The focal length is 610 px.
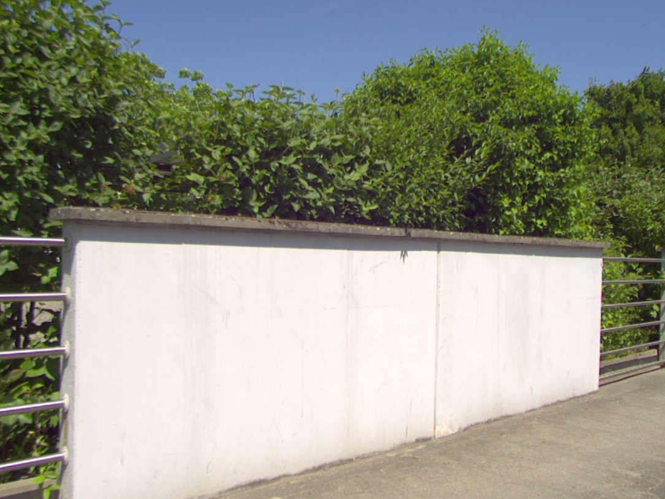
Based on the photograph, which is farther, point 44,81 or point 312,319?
point 312,319

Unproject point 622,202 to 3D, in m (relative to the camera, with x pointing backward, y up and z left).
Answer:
(-8.62, 0.63, -4.03)

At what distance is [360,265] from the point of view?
13.9ft

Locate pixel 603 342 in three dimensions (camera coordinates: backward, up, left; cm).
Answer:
(-693, -101, -305)

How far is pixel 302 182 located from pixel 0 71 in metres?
1.90

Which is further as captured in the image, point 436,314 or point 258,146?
point 436,314

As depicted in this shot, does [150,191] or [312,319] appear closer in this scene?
[312,319]

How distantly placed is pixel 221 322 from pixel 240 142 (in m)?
1.26

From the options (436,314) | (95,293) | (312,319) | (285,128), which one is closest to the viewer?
(95,293)

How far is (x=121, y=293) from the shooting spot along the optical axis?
3141 millimetres

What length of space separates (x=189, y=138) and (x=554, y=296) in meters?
3.78

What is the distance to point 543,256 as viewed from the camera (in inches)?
226

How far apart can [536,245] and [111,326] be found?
13.2ft

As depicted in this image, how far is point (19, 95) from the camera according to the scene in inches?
137

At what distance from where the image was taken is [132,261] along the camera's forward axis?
318cm

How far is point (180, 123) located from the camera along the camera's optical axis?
13.0 feet

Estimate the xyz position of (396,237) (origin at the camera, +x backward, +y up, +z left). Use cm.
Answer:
(-446, 8, -46)

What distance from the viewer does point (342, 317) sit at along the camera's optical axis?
13.5 ft

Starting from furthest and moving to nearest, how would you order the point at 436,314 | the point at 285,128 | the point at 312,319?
the point at 436,314 → the point at 285,128 → the point at 312,319

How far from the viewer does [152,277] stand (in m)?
3.25

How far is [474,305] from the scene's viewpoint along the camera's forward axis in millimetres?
5069

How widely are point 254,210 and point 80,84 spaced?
4.14 feet

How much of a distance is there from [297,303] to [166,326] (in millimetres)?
914
